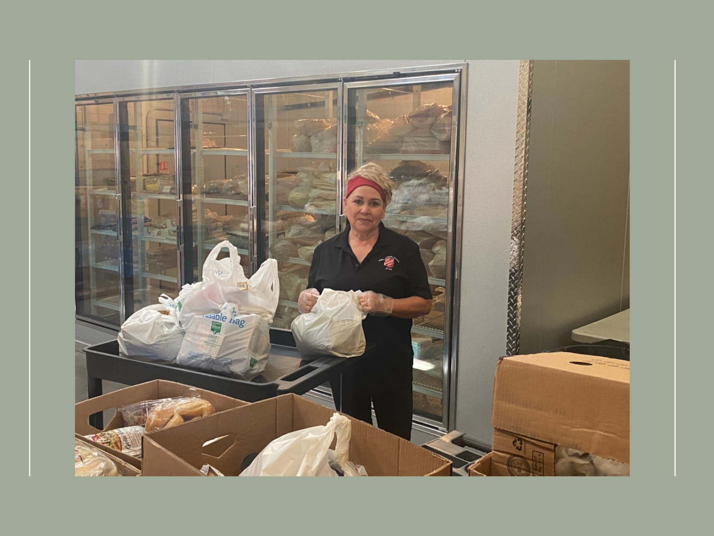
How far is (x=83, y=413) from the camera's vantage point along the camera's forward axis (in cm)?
187

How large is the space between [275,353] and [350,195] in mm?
633

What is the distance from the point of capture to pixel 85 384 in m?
2.03

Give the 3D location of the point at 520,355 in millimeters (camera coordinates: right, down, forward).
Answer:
(489, 260, 1849)

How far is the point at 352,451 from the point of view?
67.4 inches

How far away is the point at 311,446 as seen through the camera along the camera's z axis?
152 cm

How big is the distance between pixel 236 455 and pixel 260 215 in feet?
4.97

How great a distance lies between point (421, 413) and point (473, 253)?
2.11 ft

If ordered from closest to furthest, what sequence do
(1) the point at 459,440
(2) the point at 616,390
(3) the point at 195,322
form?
(2) the point at 616,390
(3) the point at 195,322
(1) the point at 459,440

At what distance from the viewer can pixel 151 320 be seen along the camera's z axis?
204 centimetres

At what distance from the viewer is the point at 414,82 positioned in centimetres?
243

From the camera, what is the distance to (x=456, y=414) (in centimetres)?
240

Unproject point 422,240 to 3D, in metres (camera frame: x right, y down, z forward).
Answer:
(0.25, -0.10, 2.34)

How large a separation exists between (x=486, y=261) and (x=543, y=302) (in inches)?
10.0

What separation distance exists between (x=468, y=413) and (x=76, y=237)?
5.23 ft

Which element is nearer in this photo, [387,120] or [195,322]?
[195,322]

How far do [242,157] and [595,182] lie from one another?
1.52 m

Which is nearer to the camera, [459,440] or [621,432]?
[621,432]

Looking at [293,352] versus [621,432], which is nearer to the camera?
[621,432]

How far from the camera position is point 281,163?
2.90 meters

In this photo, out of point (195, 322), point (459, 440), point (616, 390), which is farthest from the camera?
point (459, 440)

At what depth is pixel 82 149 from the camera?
6.92 ft

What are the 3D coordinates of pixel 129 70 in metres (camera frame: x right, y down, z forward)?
(-0.77, -0.67, 2.08)
